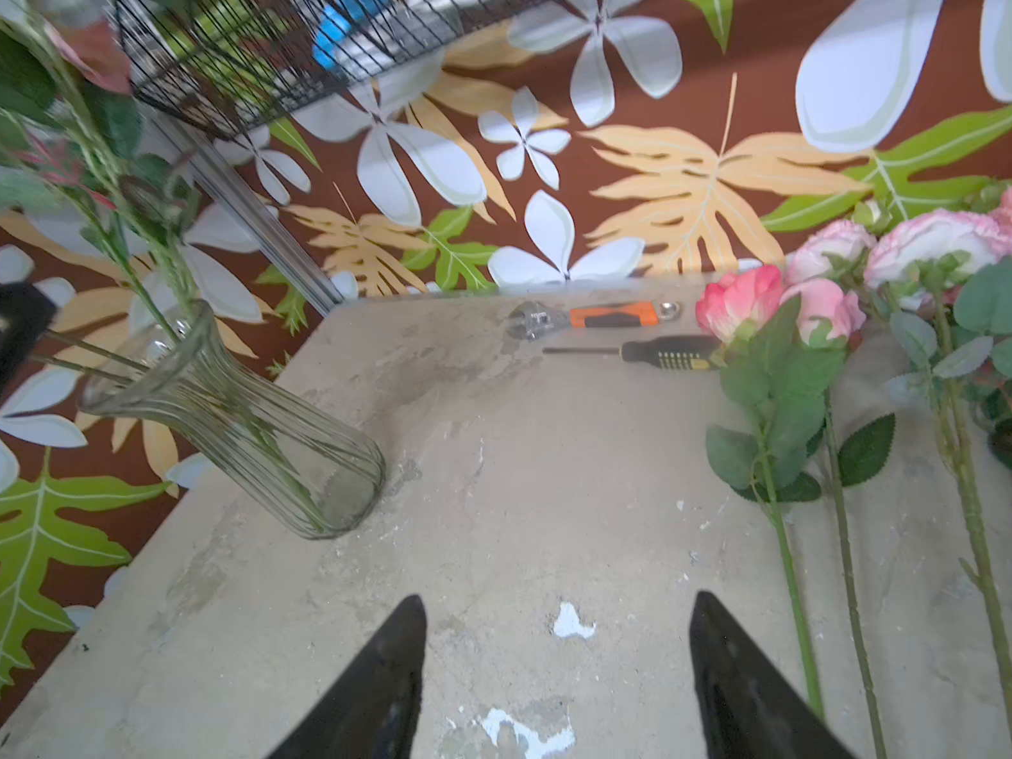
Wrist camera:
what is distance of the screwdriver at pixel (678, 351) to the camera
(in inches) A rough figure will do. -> The screwdriver at pixel (678, 351) has a depth from the camera of 15 in.
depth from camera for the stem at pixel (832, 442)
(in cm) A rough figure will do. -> From where the picture was taken, the stem at pixel (832, 442) is about 30 cm away.
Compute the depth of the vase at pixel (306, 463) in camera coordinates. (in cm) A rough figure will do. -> Relative to the camera, the vase at pixel (306, 463) sits at a depth of 38 cm.
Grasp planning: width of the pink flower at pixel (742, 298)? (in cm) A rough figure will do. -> To grasp the pink flower at pixel (742, 298), the gripper must open about 4 cm.
